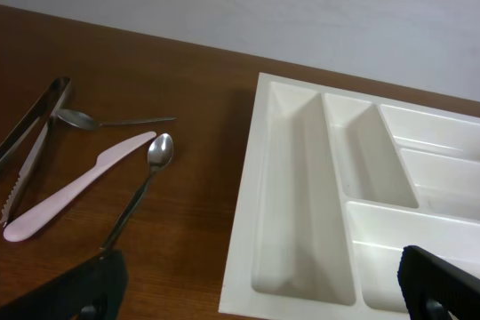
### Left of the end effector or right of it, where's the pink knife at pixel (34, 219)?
left

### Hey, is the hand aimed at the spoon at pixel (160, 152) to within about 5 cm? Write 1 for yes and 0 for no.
0

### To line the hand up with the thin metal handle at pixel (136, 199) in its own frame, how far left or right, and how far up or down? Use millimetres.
123 to the left / 82 down

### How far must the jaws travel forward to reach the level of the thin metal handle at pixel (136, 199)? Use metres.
0.160

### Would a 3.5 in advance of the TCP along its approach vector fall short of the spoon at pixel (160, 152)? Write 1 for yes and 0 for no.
1

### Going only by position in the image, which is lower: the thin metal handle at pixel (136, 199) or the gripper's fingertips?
the gripper's fingertips

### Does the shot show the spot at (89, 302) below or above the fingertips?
below

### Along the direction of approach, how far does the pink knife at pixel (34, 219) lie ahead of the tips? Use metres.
0.118

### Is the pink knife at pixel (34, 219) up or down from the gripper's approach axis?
down

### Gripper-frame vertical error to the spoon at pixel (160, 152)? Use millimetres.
55 down

